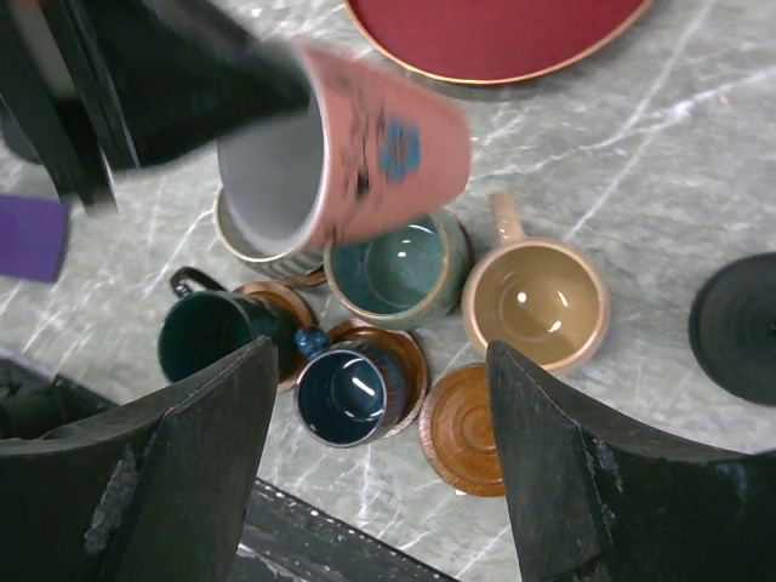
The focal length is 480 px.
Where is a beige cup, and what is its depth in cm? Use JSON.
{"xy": [535, 296], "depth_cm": 38.9}
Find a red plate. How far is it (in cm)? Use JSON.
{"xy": [458, 41], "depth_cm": 42.4}
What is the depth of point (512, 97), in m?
0.41
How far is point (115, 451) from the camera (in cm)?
6.6
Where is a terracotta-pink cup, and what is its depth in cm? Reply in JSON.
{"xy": [343, 170], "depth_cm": 16.6}
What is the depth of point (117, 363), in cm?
50.3
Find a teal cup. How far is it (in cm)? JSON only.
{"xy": [211, 321], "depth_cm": 41.6}
